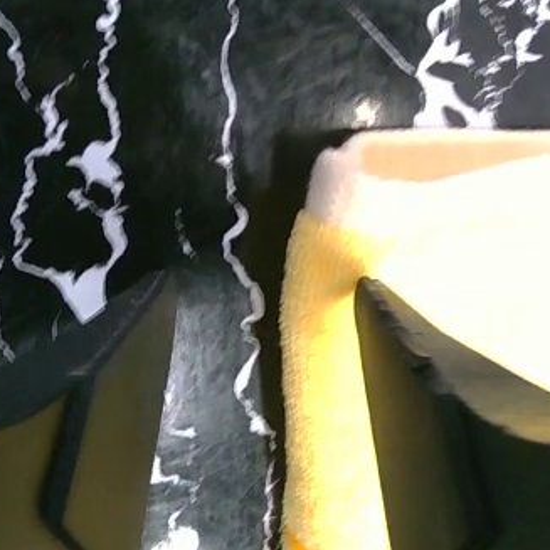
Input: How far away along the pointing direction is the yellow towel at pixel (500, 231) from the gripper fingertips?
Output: 2.6cm
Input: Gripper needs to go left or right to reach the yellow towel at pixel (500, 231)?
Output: right
